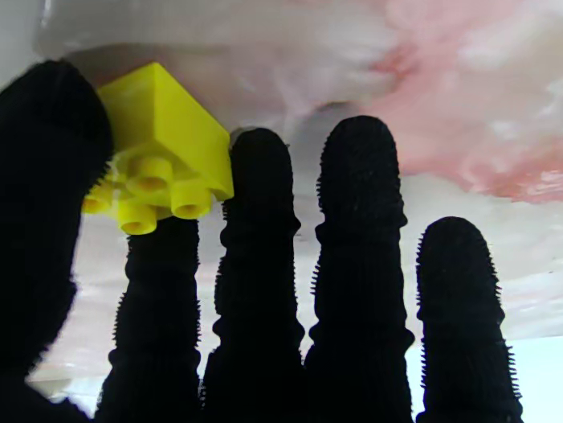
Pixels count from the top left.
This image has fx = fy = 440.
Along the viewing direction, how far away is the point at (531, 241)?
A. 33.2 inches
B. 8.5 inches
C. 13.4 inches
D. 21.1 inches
B. 8.5 inches
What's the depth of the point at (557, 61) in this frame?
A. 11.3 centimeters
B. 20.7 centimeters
A. 11.3 centimeters
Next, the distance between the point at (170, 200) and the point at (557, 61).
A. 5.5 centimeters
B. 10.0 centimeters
B. 10.0 centimeters
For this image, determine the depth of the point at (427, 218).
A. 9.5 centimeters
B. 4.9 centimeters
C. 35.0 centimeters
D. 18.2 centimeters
D. 18.2 centimeters
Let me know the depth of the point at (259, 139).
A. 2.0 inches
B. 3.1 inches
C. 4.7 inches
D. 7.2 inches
C. 4.7 inches
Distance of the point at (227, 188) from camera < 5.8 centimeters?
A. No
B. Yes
A. No
